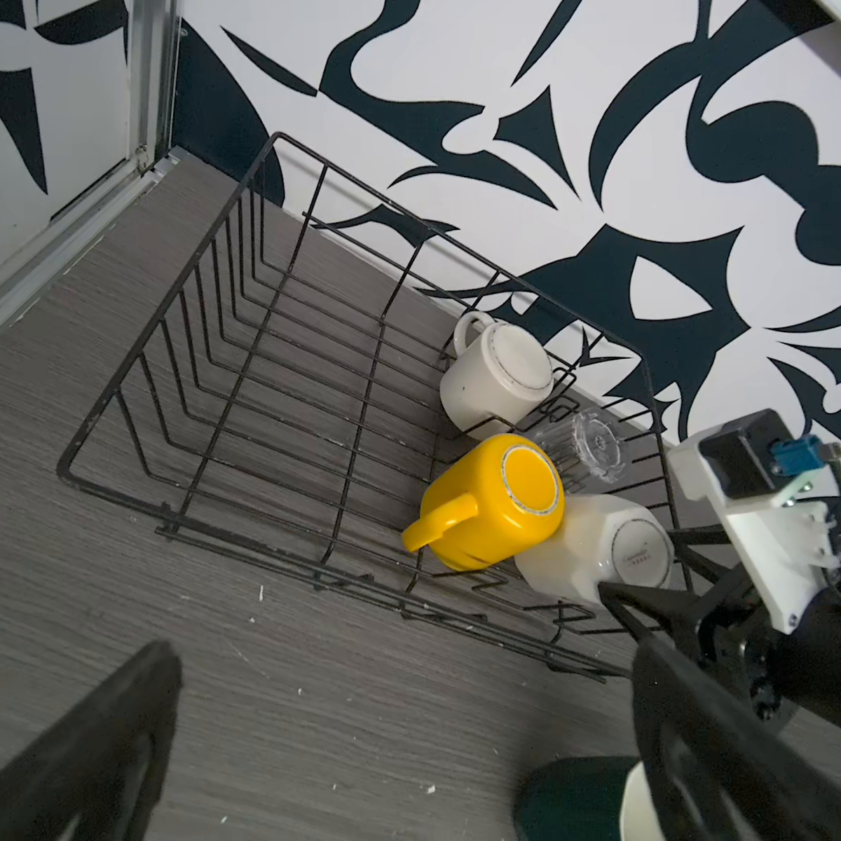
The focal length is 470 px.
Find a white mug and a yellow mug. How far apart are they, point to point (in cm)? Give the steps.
White mug: at (497, 378), depth ≈ 41.3 cm
Yellow mug: at (493, 506), depth ≈ 31.8 cm
Offset across the image ≈ 9.0 cm
Depth offset = 41.3 − 31.8 = 9.5 cm
Total distance = √(offset across the image² + depth offset²) = √(9.0² + 9.5²) = 13.1 cm
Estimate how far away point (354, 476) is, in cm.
41.5
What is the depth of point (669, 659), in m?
0.09
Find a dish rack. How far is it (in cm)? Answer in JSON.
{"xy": [273, 427], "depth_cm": 40.1}
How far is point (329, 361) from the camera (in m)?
0.47
